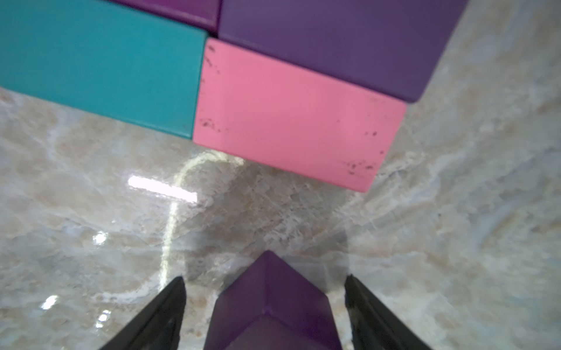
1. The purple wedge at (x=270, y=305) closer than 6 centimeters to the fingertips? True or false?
True.
